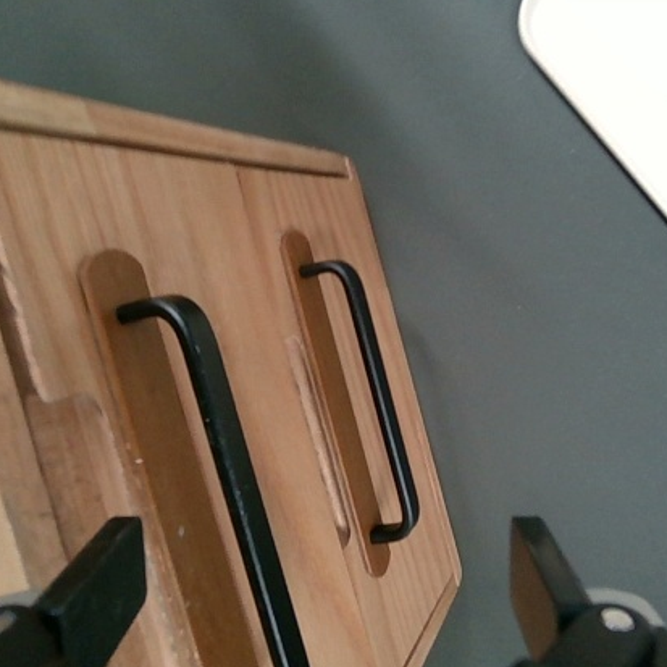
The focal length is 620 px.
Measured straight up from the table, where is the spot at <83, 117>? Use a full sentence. Relative to the table, the height of the spot at <83, 117> is 0.261 metres.
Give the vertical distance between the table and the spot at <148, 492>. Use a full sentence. Relative to the table, the height of the spot at <148, 492> is 0.288 metres.
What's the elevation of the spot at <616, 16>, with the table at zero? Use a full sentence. Measured up from the table, the spot at <616, 16> is at 0.000 metres.
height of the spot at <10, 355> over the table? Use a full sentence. The spot at <10, 355> is 0.318 metres above the table.
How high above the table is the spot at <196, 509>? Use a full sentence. Relative to the table, the height of the spot at <196, 509> is 0.269 metres.
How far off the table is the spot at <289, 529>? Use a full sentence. Measured up from the table, the spot at <289, 529> is at 0.211 metres.
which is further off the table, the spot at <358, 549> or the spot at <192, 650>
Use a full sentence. The one that's higher is the spot at <192, 650>.
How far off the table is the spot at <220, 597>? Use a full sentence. The spot at <220, 597> is 0.272 metres above the table.
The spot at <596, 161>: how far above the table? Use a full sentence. The spot at <596, 161> is 0.000 metres above the table.
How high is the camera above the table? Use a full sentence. The camera is 0.444 metres above the table.
